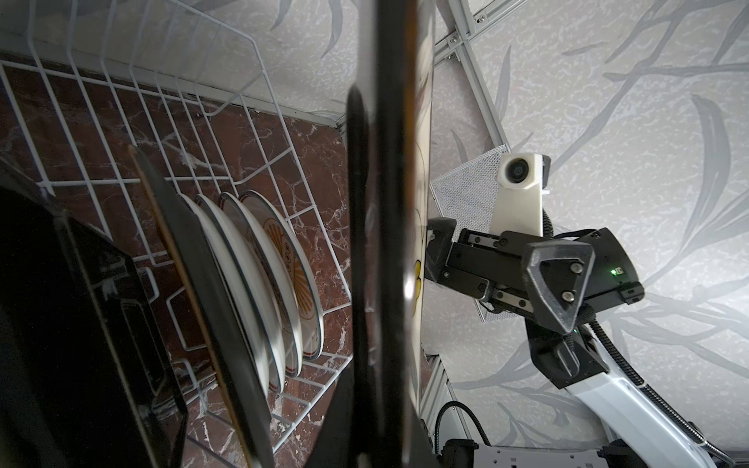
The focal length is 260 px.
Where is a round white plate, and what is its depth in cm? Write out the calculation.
Position in the image: (248, 264)
Edge pixels: (218, 207), (284, 373)
Size in the image = sqrt((284 - 218)^2 + (373 - 207)^2) = 179 px
True size ≈ 13.6 cm
Distance = focal length * true size / size in the image = 260 * 13.6 / 179 = 19.8 cm
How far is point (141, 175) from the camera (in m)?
0.13
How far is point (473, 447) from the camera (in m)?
0.48
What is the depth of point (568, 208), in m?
0.61
